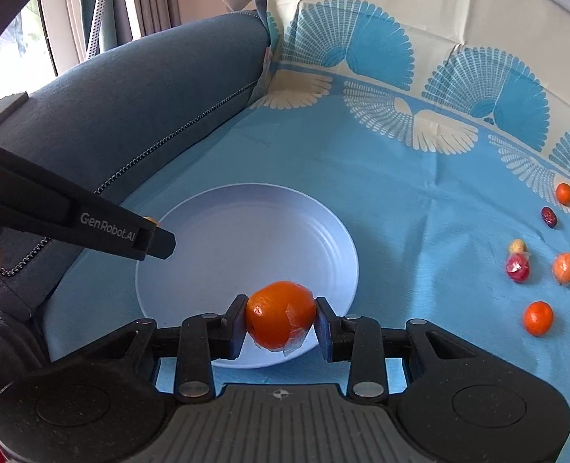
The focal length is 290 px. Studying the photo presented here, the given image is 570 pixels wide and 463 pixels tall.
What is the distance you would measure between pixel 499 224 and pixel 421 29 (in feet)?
1.207

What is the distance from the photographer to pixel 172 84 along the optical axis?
35.1 cm

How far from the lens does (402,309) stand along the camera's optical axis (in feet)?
0.812

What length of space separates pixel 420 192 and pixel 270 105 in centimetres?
31.0

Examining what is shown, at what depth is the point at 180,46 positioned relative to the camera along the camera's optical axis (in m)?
0.366

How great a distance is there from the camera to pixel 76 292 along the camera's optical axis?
23.4 cm

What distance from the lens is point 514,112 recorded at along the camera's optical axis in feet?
1.323

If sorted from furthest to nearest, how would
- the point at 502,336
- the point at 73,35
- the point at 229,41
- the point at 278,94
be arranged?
the point at 73,35 > the point at 278,94 > the point at 229,41 > the point at 502,336

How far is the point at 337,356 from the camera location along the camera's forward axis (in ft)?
0.300

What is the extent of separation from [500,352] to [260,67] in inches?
23.31

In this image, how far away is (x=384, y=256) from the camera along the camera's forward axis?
29.0cm

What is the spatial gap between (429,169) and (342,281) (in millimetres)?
244

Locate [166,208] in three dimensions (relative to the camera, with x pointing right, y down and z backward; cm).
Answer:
(-13.3, -2.6, -31.4)

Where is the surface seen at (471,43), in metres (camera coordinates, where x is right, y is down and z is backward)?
(0.336, -0.338, -0.374)

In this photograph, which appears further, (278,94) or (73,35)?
(73,35)

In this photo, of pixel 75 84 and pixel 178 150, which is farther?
pixel 178 150

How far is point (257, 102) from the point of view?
0.527m

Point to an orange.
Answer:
(281, 313)
